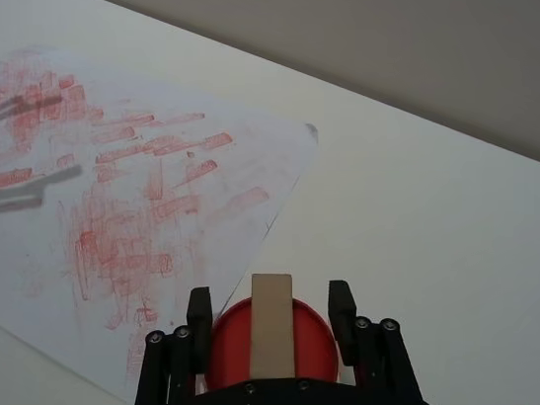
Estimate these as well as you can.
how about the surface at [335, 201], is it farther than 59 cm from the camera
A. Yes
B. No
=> B
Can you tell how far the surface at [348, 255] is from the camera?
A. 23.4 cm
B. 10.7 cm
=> A
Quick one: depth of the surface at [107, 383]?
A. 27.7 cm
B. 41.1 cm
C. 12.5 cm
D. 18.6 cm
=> D
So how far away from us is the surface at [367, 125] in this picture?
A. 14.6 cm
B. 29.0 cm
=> B
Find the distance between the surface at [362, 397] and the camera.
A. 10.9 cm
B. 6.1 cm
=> A
